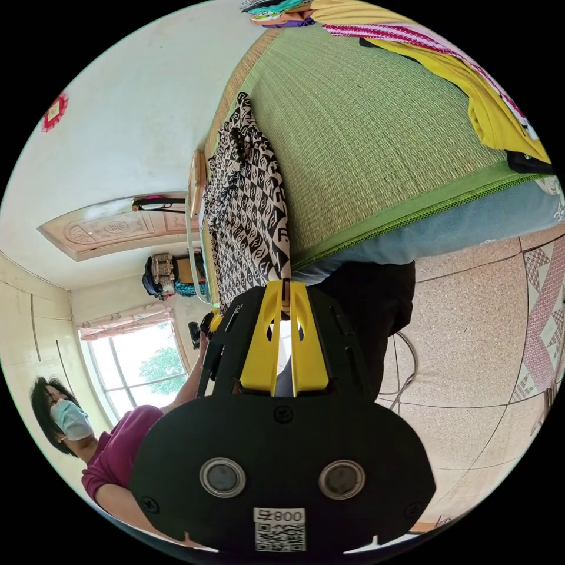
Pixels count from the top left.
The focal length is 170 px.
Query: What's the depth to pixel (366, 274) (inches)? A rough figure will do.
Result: 8 inches, roughly.
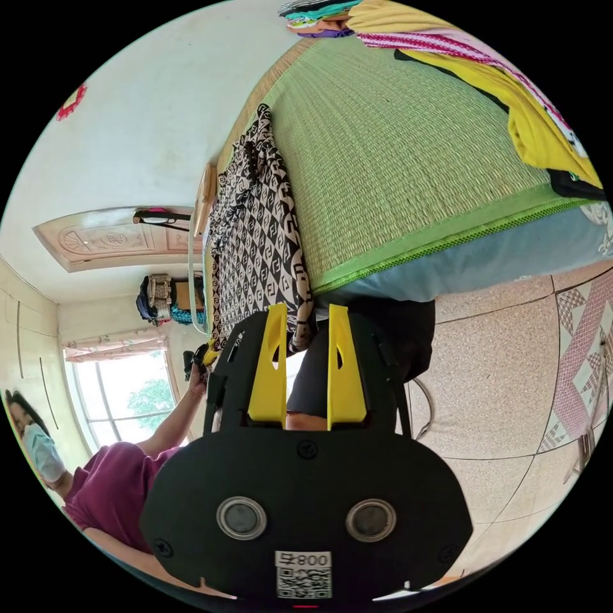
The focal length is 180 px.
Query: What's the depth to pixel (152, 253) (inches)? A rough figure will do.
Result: 56 inches, roughly.
